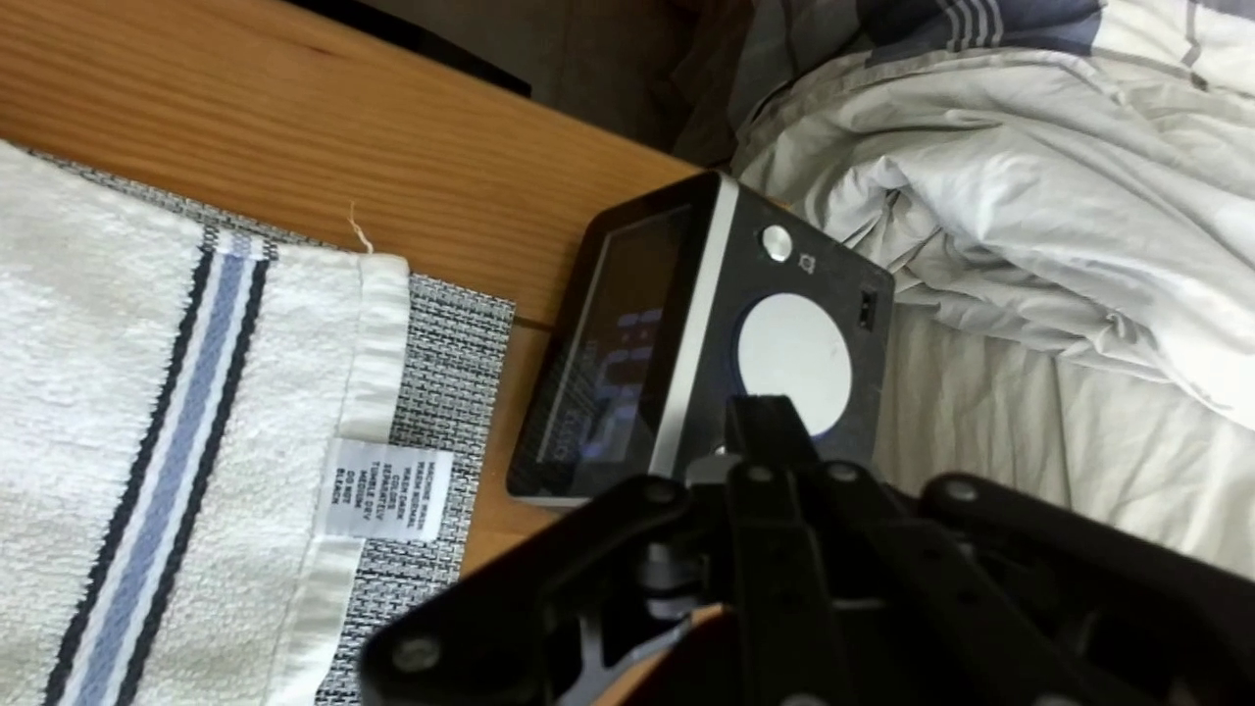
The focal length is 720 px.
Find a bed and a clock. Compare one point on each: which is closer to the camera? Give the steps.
Bed: at (1029, 216), depth ~ 42.5 cm
Clock: at (709, 377), depth ~ 18.2 cm
Comparison: 18.2 < 42.5
Answer: clock
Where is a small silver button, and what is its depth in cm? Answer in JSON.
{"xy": [778, 243], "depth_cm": 20.1}
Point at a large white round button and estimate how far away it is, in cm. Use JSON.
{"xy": [799, 344], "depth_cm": 19.5}
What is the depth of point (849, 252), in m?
0.22
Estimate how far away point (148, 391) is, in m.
0.17
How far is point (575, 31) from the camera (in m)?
1.06
